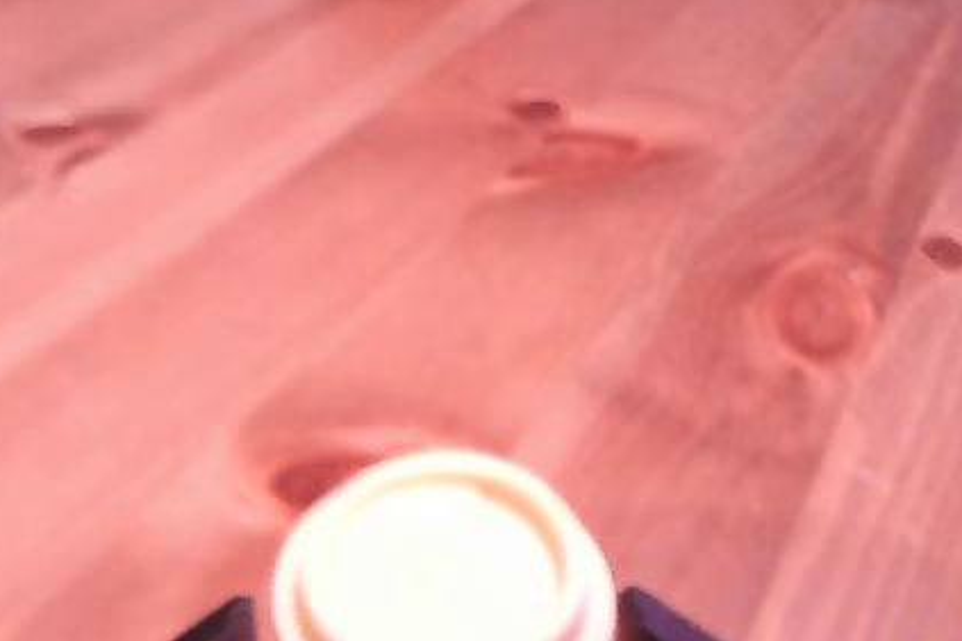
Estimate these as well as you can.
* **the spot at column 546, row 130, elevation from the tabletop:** 0.000 m
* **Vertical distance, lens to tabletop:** 0.126 m
